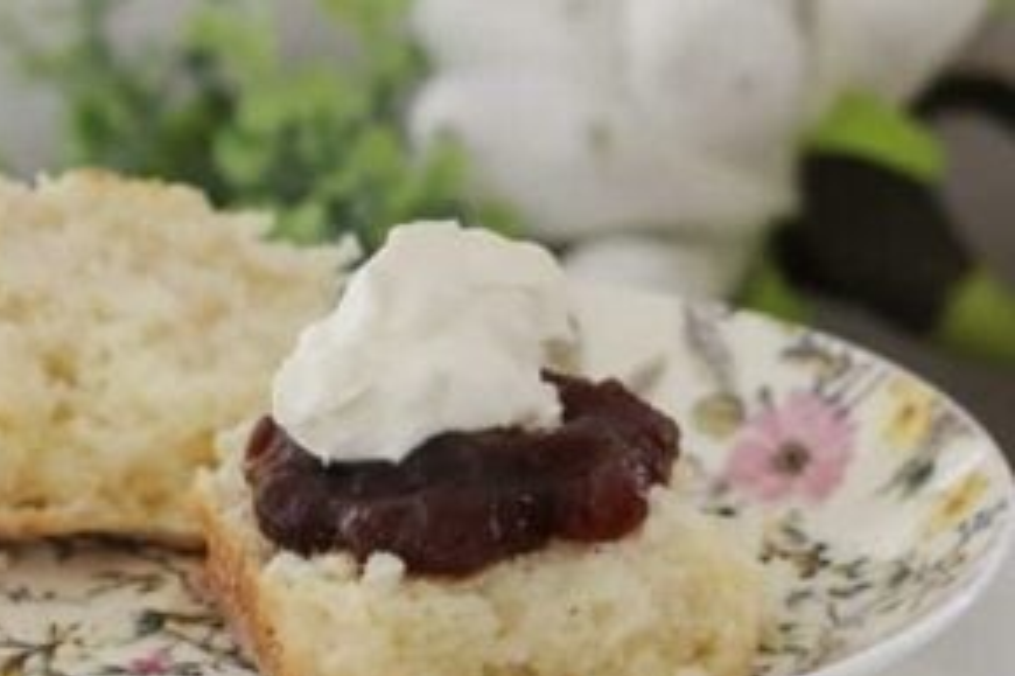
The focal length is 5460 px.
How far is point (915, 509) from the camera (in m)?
0.755
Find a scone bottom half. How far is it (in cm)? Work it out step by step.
Pixel: (491, 621)
Edge pixels: (225, 607), (757, 628)
Size in the image = √((757 - 225)² + (628 - 607)²) = 532 px
Real size ≈ 6.8 cm
Distance from the camera = focal length · real size / size in the image = 5460 · 6.8 / 532 = 69.8 cm
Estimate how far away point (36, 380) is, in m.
0.756
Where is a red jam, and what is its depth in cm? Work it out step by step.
Pixel: (474, 485)
Edge pixels: (257, 516), (677, 457)
Size in the image = √((677 - 257)² + (516 - 457)²) = 424 px
Real size ≈ 5.5 cm
Distance from the camera = focal length · real size / size in the image = 5460 · 5.5 / 424 = 70.8 cm
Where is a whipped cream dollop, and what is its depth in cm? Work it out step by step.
Pixel: (432, 345)
Edge pixels: (278, 418), (568, 281)
Size in the image = √((568 - 278)² + (418 - 281)²) = 321 px
Real size ≈ 4.1 cm
Distance from the camera = focal length · real size / size in the image = 5460 · 4.1 / 321 = 69.7 cm
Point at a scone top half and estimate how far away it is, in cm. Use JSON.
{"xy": [64, 341], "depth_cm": 76.7}
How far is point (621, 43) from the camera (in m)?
0.946
